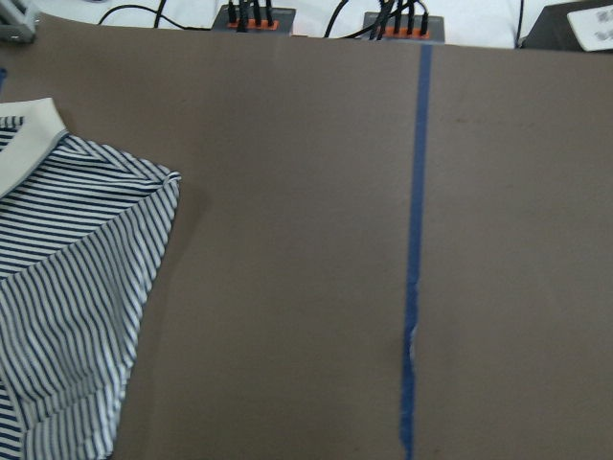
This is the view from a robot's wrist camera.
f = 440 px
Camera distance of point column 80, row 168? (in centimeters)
Estimated at 39.1 cm.
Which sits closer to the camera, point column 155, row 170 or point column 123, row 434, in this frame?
That's point column 123, row 434.
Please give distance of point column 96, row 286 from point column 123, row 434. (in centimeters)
Around 11.6 cm.
